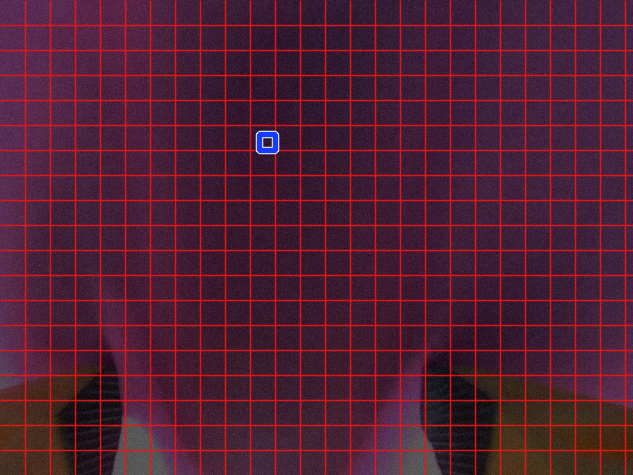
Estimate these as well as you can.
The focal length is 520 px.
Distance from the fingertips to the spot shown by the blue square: 0.046m.
